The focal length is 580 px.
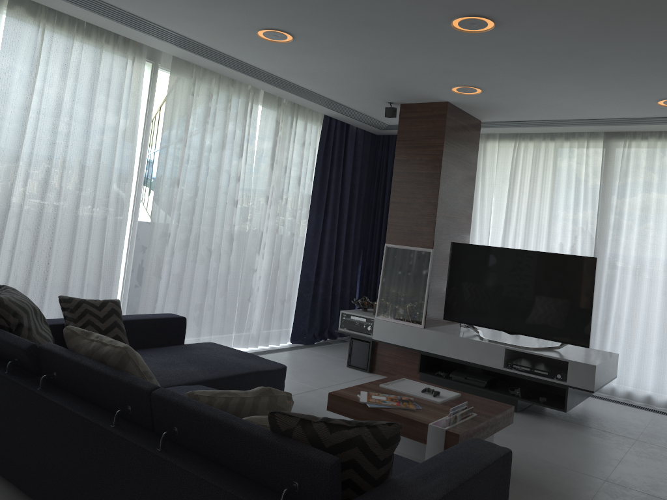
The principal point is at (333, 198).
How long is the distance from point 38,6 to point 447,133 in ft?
11.2

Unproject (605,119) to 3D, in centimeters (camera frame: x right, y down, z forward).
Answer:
(246, -72, 520)

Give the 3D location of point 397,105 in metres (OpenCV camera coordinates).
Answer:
(0.62, -0.91, 5.61)

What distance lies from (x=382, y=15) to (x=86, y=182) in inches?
100

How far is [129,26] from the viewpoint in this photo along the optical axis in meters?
4.11

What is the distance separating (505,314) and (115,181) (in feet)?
11.0

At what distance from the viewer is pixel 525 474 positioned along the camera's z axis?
3282mm

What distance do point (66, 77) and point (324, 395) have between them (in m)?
3.02

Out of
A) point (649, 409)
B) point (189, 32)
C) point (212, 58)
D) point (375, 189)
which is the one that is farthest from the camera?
point (375, 189)

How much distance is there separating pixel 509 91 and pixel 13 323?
3831 millimetres

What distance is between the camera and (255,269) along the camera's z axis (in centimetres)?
568

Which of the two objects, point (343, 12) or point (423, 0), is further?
point (343, 12)

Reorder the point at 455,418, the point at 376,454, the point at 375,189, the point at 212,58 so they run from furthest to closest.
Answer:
1. the point at 375,189
2. the point at 212,58
3. the point at 455,418
4. the point at 376,454

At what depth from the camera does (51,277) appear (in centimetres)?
418

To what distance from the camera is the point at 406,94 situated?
5.15 meters

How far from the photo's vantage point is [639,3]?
113 inches

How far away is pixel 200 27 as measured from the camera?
13.1 ft

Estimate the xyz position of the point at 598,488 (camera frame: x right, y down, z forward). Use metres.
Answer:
(1.47, 1.61, 3.20)

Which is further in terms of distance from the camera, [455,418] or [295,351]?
[295,351]

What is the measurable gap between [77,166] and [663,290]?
5184 millimetres

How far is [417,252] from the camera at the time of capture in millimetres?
5215

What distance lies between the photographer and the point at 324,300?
6.66 m

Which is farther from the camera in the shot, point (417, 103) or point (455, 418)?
point (417, 103)
